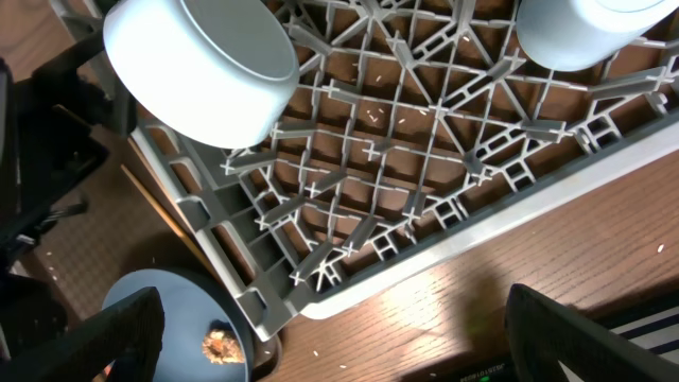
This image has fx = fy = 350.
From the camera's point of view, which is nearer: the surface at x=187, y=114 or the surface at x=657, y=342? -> The surface at x=187, y=114
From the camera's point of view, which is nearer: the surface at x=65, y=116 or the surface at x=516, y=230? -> The surface at x=65, y=116
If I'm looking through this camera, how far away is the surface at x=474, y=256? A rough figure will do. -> 33 centimetres
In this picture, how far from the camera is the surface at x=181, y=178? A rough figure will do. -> 31 centimetres
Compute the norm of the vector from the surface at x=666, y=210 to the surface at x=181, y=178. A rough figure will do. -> 41 centimetres
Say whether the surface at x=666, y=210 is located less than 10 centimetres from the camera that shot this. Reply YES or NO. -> NO
